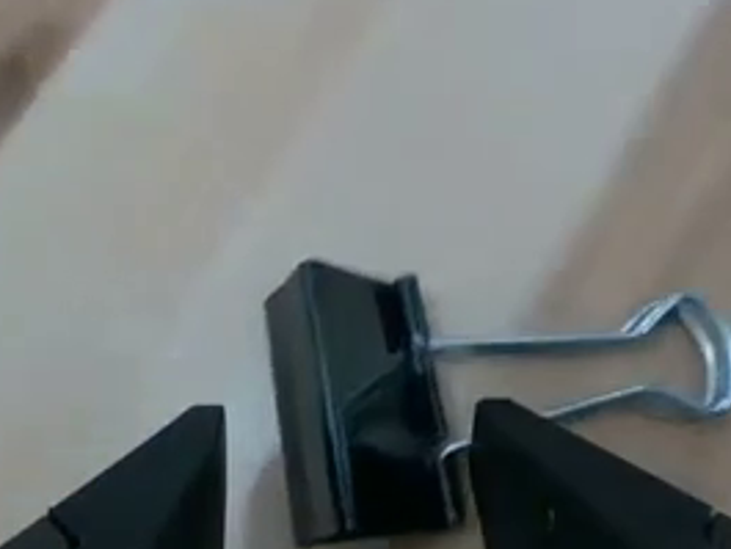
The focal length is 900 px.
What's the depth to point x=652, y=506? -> About 7.8 centimeters
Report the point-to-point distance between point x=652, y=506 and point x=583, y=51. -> About 7.7 centimeters
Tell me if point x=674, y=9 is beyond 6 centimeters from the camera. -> Yes
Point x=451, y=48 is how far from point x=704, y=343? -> About 5.6 centimeters
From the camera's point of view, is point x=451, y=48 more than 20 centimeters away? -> No
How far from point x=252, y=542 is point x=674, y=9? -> About 9.6 centimeters
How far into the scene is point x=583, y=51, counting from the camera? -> About 13.5 centimeters
